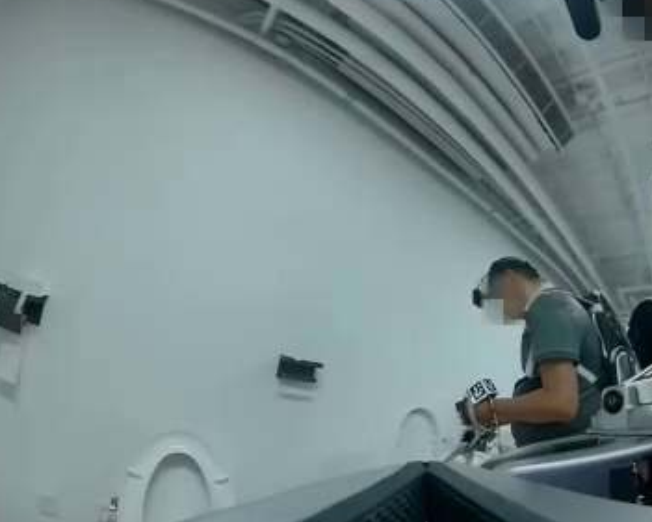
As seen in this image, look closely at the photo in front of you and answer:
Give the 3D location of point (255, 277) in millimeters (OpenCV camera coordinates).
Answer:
(-316, 69, 1315)

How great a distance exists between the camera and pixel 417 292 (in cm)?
168.0

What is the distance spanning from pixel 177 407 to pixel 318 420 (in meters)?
0.63

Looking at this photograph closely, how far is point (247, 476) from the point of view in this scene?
1053 millimetres

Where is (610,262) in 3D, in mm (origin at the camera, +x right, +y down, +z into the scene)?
(3456, -188, 2375)

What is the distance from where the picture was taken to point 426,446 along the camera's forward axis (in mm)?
1170

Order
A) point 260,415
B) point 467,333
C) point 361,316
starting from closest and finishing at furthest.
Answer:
point 260,415 → point 361,316 → point 467,333

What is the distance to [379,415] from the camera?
54.23 inches

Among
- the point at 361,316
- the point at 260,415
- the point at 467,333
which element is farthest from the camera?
the point at 467,333

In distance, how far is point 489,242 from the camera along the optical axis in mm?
2157

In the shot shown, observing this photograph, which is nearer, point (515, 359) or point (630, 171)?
point (630, 171)

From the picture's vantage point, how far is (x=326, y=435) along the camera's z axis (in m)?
1.24

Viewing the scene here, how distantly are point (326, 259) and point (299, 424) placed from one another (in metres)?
0.82

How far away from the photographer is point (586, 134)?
57.68 inches

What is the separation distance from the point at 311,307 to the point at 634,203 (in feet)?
9.51

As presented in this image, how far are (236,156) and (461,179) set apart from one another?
4.994 ft

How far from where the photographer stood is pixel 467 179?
200.5cm

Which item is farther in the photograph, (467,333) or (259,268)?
(467,333)

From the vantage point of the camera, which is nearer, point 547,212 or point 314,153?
point 314,153

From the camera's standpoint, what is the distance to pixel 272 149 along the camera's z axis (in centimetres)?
149.0

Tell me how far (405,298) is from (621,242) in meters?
2.77

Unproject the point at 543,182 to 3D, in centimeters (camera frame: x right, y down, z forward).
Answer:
(186.9, -82.3, 205.8)

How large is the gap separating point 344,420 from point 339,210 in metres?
1.11
